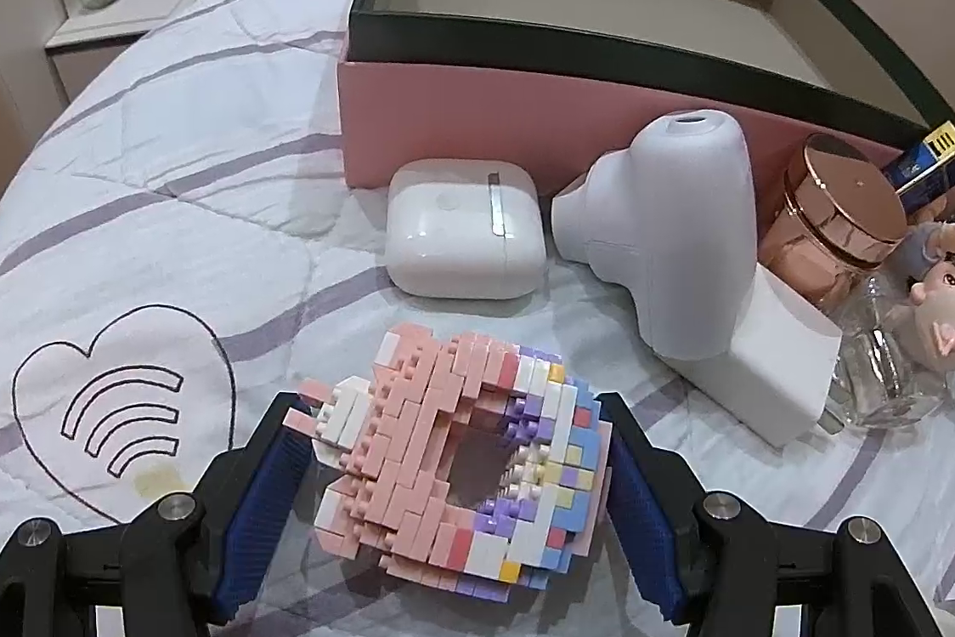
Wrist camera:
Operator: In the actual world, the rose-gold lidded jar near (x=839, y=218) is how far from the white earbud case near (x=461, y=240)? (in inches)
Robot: 4 inches
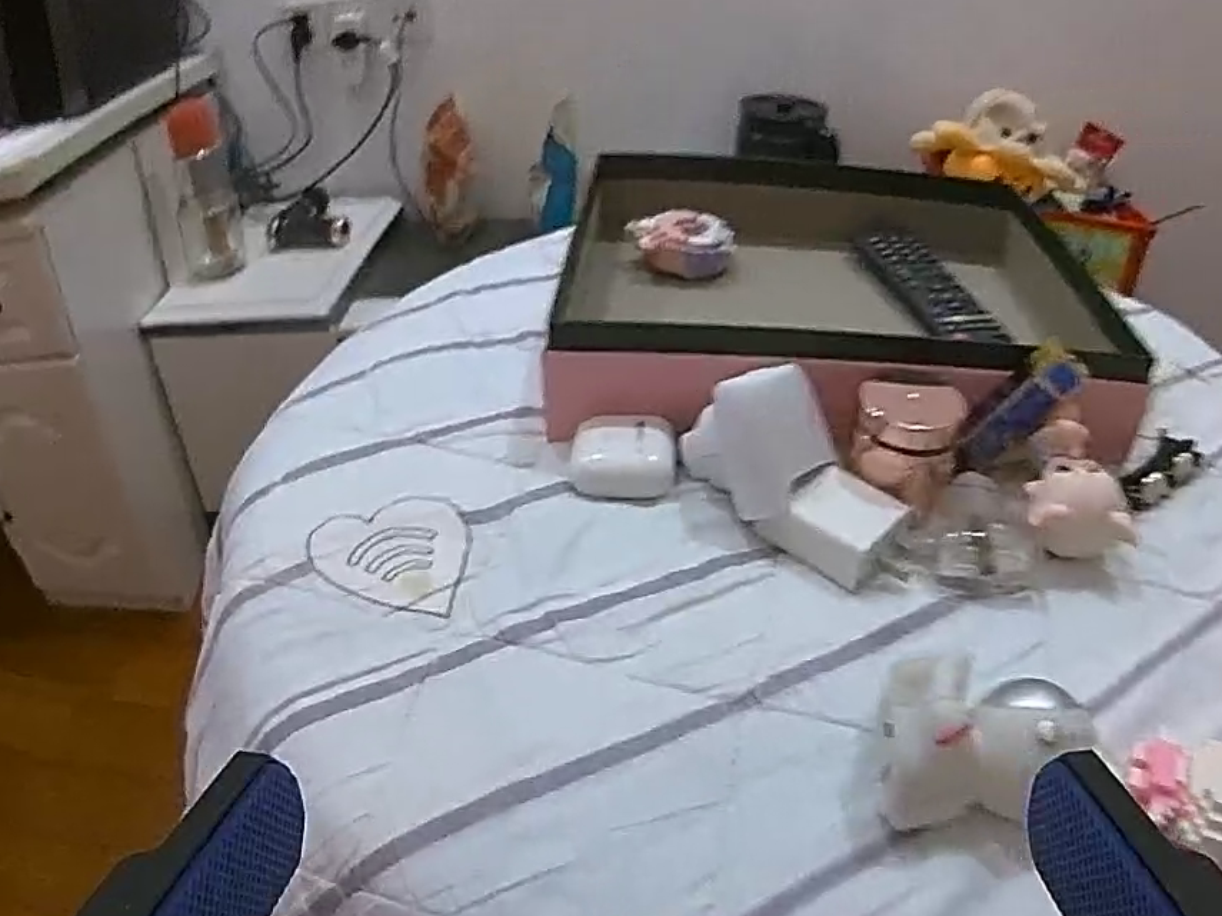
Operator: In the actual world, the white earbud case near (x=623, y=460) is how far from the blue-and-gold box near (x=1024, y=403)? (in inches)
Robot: 7 inches
